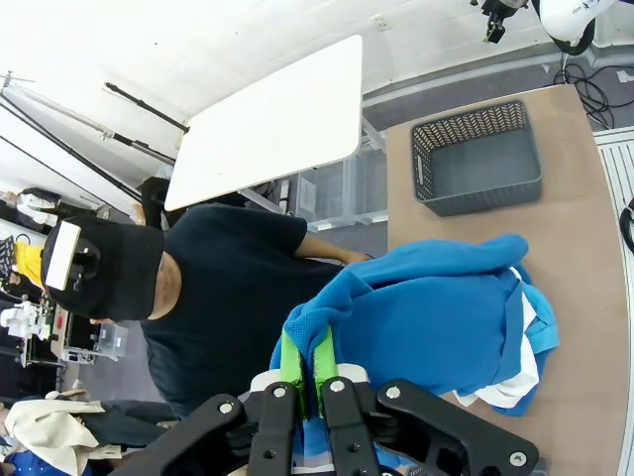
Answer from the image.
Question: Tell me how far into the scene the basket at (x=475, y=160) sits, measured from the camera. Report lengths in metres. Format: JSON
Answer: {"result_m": 0.859}

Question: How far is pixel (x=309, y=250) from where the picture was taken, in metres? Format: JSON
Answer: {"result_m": 0.936}

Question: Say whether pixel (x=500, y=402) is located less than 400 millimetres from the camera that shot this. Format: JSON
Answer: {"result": false}

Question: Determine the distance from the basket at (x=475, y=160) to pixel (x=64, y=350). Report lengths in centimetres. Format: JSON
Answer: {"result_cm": 400.4}

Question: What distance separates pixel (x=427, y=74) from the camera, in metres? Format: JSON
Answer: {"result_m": 2.028}

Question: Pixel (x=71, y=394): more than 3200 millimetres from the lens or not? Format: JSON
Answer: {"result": false}

